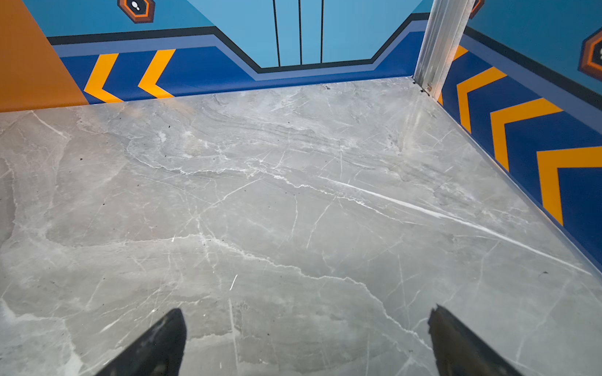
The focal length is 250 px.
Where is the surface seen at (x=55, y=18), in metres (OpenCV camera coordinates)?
(-0.332, -0.217, 0.336)

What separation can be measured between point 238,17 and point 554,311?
460mm

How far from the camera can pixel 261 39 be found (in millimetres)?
385

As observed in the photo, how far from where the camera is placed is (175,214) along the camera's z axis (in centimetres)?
24.0

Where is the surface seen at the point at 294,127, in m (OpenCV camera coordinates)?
(-0.009, -0.076, 0.327)

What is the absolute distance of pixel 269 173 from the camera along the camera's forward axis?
272 millimetres

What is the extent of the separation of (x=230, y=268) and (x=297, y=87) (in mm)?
293

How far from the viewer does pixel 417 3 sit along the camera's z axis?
1.234ft

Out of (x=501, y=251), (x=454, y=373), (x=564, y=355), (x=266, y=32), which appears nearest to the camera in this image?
(x=454, y=373)

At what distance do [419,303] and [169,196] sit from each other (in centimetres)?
24.3

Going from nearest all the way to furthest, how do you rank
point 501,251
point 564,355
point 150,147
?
point 564,355 < point 501,251 < point 150,147

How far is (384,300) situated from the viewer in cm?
18.2

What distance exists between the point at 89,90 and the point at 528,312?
0.603 meters

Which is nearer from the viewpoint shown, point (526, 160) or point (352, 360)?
point (352, 360)

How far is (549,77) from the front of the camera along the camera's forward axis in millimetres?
260

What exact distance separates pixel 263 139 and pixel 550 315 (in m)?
0.299

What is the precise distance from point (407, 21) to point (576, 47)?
0.748 feet

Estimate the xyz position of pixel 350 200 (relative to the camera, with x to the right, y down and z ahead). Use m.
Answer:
(0.049, 0.012, 0.243)

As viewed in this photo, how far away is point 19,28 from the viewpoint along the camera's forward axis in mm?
339

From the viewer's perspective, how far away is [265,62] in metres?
0.409

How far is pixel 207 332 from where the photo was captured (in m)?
0.174

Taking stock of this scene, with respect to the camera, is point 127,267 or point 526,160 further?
point 526,160
